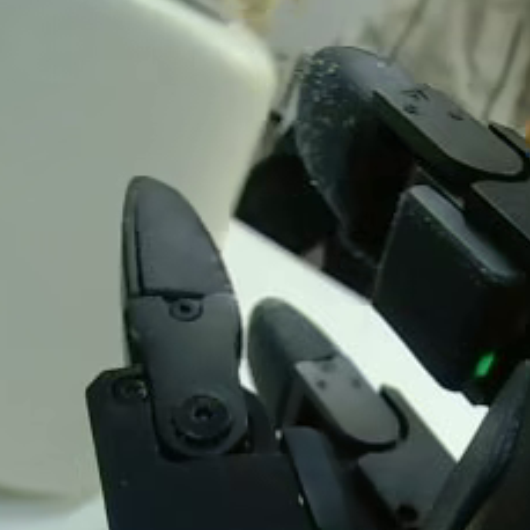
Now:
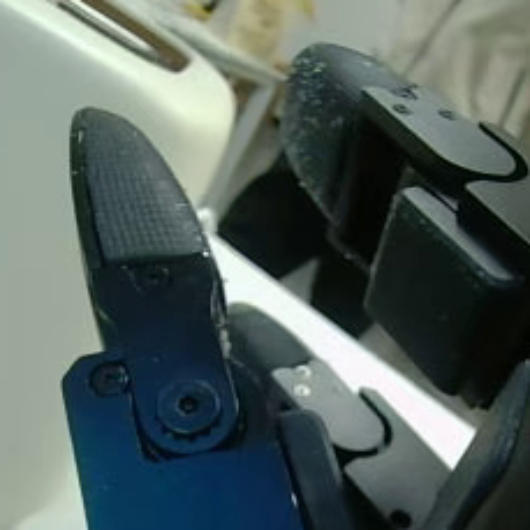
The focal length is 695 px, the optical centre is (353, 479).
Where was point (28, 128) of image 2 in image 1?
[89, 89]
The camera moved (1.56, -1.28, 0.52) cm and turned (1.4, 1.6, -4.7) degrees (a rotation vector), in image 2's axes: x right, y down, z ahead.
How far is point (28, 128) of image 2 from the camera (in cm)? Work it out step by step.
Same point in image 1: (89, 89)
Lens distortion: small
With the camera's turn undone = (89, 89) rotated by (-1.4, -1.6, 4.7) degrees = (103, 86)
Disparity in x = 103 - 28 = 75 px
Pixels from centre = 103 - 353 = -250 px
Depth = (focal length * move right - pixels from centre * move ahead) / disparity = (695 * 1.56 - (-250) * 0.52) / 75 = (1084.2 - (-130)) / 75 = 1214.2 / 75 = 16.2 cm
